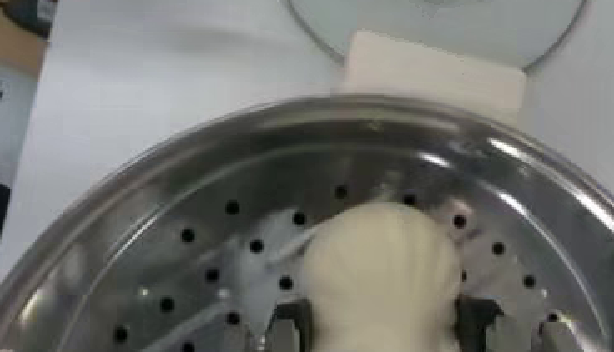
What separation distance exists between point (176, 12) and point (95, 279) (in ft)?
0.843

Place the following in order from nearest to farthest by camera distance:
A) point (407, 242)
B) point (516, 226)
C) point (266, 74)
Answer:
1. point (407, 242)
2. point (516, 226)
3. point (266, 74)

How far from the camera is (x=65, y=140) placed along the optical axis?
43.9 cm

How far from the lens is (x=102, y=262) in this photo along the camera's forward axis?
26.3cm

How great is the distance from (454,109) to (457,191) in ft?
0.207

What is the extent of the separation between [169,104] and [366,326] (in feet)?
0.893

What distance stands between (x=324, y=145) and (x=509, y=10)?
27.9 cm

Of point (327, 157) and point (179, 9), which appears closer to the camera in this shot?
point (327, 157)

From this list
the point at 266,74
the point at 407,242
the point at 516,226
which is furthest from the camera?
the point at 266,74

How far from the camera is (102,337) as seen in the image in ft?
0.876

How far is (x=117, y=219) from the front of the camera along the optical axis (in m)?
0.233

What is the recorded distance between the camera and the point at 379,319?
0.225 metres

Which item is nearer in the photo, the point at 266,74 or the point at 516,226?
the point at 516,226

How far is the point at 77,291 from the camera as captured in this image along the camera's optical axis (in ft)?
0.851

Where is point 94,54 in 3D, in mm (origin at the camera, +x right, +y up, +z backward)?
(-165, 95, -449)

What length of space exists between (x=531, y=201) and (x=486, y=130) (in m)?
0.049

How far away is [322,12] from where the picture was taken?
1.455ft

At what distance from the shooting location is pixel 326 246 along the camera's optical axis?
24.3cm

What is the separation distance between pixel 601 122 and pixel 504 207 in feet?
0.772

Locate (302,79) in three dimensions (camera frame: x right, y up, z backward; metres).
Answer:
(-0.002, 0.076, -0.437)

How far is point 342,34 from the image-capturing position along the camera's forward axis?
44.1 centimetres

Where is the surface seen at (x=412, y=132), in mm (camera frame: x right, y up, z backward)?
(44, 18, -227)
